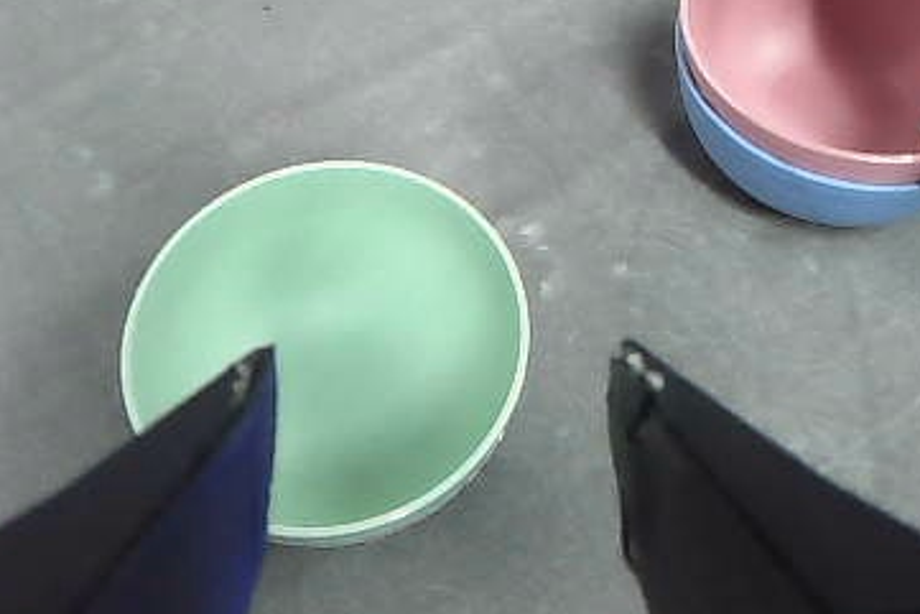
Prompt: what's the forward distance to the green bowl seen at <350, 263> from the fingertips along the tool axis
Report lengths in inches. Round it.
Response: around 13 inches

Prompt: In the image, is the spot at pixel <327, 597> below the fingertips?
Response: yes

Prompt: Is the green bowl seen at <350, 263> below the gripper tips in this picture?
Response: no

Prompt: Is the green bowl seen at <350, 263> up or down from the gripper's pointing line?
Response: down

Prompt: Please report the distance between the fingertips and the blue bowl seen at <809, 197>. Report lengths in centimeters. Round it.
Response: around 37 centimeters

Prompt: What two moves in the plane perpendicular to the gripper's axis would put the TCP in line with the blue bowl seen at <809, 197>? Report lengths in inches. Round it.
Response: right by 6 inches, down by 4 inches

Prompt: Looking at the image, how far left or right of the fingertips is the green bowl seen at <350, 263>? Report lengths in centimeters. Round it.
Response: left by 4 centimeters

